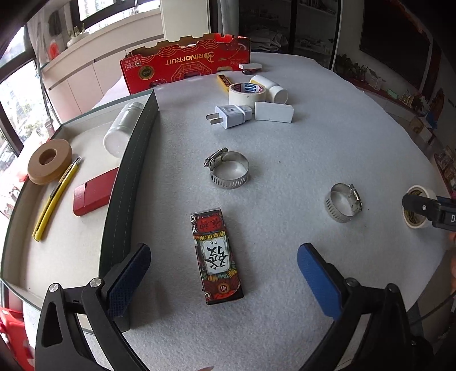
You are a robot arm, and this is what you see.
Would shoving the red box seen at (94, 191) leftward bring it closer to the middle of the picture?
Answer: No
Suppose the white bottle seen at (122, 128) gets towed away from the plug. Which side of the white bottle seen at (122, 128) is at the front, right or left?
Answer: Left
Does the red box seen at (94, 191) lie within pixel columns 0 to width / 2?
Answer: Yes
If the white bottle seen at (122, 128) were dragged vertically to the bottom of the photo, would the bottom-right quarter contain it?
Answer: No
